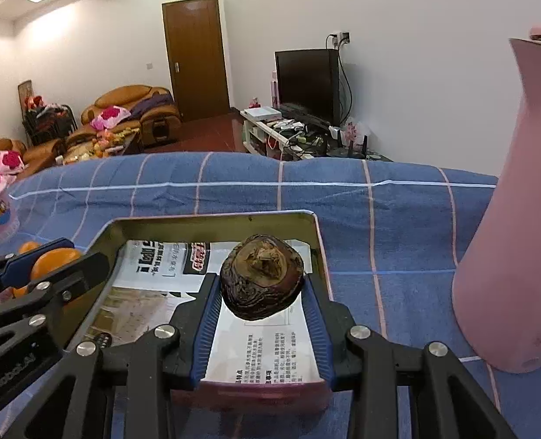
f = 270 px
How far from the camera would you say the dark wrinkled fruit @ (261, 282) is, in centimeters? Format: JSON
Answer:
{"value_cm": 11.0}
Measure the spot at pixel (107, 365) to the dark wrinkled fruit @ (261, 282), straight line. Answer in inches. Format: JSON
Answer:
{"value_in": 2.7}
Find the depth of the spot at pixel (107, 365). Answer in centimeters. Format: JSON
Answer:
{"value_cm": 6.1}
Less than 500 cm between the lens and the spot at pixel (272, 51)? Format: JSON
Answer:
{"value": true}
